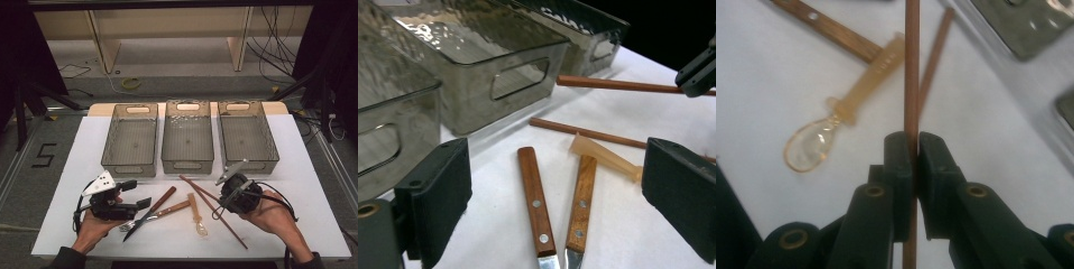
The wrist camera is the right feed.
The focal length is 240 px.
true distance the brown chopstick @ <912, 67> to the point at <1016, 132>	0.137 m
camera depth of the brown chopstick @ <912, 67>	0.093 m
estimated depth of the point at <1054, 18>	0.156 m
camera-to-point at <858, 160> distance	0.184 m
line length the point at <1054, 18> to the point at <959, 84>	0.074 m
